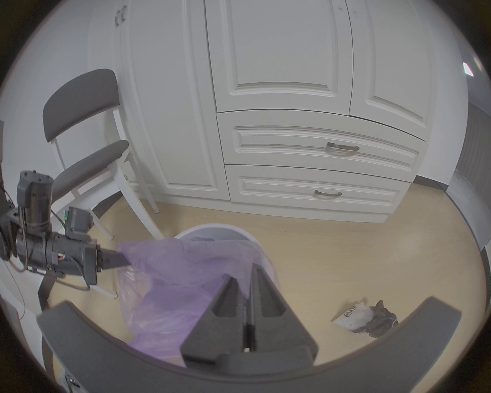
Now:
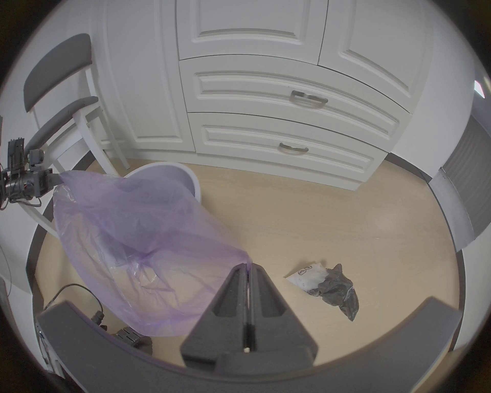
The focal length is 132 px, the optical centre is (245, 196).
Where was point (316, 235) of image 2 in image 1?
[356, 275]
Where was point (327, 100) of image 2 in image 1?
[358, 148]
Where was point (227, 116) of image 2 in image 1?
[265, 168]
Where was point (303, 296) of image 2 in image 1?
[349, 335]
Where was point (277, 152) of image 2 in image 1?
[311, 198]
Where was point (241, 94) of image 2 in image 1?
[279, 147]
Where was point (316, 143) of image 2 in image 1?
[348, 187]
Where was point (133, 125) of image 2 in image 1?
[166, 172]
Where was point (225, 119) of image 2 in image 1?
[263, 171]
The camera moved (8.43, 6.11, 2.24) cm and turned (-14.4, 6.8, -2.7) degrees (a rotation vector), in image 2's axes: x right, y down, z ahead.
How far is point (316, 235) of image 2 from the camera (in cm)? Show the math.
Match in image 1: (356, 275)
Lens distortion: too large to triangulate
Depth by eye ~ 42.8 cm
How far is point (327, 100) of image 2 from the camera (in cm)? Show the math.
Match in image 1: (358, 148)
Lens distortion: too large to triangulate
Depth by eye ~ 29.3 cm
